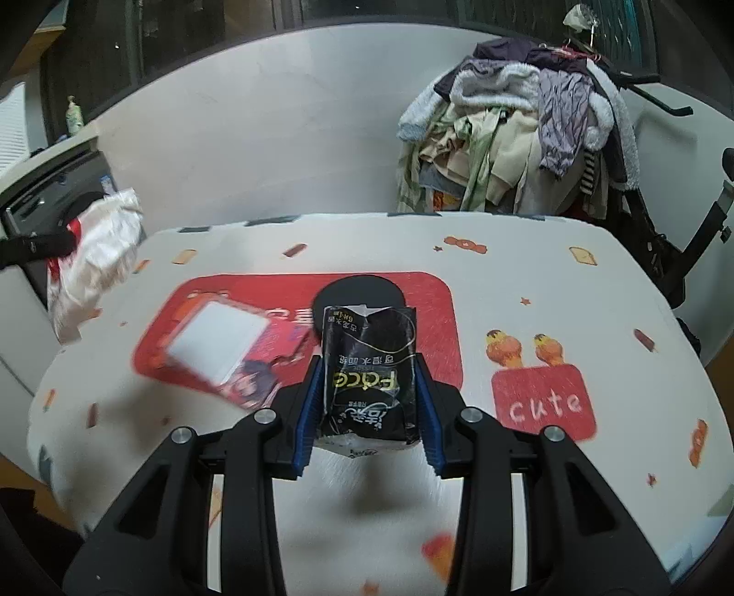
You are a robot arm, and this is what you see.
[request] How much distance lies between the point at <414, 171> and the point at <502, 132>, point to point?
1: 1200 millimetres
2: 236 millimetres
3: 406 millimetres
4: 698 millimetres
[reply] 3
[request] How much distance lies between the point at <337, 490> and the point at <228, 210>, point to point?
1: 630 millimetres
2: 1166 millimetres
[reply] 2
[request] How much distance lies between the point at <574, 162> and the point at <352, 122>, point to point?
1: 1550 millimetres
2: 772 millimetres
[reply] 2
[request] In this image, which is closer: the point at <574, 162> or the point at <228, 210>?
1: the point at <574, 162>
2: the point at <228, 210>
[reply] 1
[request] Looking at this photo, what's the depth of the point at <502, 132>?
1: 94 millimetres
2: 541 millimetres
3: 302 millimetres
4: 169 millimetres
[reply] 2
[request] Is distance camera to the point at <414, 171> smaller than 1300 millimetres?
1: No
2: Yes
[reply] 2
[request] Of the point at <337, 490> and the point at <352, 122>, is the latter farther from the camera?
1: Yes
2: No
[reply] 1
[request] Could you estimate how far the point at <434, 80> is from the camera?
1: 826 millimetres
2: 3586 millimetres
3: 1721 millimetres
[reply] 1
